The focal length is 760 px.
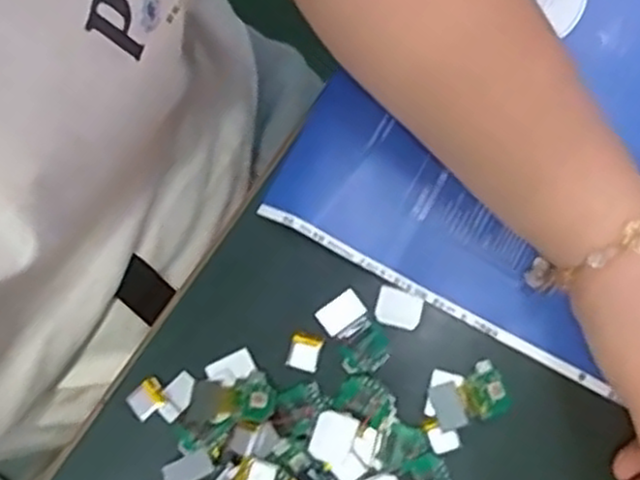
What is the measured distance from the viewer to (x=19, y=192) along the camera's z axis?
253 millimetres

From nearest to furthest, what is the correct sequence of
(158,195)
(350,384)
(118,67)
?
(118,67)
(350,384)
(158,195)

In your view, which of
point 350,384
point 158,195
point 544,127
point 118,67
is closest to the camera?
point 118,67

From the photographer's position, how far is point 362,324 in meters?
0.37

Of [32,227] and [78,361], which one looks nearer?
[32,227]

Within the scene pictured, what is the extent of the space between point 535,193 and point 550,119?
33 millimetres

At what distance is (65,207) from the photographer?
28.5cm

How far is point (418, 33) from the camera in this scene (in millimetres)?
328

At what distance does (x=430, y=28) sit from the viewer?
326 mm

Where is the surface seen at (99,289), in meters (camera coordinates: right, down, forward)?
(-0.111, 0.025, 0.382)

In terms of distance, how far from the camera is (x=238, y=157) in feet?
1.50

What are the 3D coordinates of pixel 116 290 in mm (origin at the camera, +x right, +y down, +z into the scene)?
(-107, 27, 399)

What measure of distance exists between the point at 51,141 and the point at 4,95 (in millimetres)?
26

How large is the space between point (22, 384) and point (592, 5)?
1.153ft

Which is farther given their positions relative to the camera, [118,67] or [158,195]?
[158,195]

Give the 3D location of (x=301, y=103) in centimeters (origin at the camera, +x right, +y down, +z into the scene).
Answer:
(-1.3, -9.8, 54.5)

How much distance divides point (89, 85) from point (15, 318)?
10.9 centimetres

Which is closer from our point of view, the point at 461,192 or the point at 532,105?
the point at 532,105

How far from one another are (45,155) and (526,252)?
0.23 m

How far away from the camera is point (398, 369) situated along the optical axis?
1.185ft

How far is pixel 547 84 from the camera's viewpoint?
32.0cm

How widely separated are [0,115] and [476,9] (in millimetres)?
195

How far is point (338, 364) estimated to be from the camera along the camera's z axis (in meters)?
0.36
